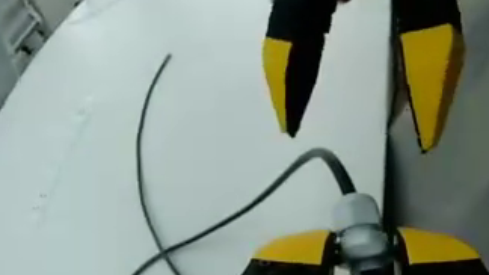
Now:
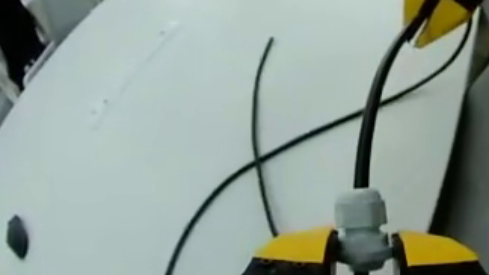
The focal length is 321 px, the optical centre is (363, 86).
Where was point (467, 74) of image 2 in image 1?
[386, 112]
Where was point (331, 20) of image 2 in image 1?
[241, 74]
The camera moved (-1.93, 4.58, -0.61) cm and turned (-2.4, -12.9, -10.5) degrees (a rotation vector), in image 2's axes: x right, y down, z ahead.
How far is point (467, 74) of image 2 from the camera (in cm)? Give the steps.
Same point in image 1: (386, 112)
Lens distortion: small
Corrected for the turn = (386, 112) rotated by (2.4, 12.9, 10.5) degrees = (456, 110)
Parallax in y = 110 − 74 = 36 px
Pixels from centre = 110 − 86 = 24 px
Depth = (focal length × move down − pixels from centre × move ahead) / parallax = (321 × 4.58 − 24 × (-0.61)) / 36 = (1470.18 − (-14.64)) / 36 = 1484.82 / 36 = 41.2 cm
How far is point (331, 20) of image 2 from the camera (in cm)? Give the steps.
Same point in image 1: (241, 74)
Lens distortion: too large to triangulate
Depth by eye ≈ 52.6 cm
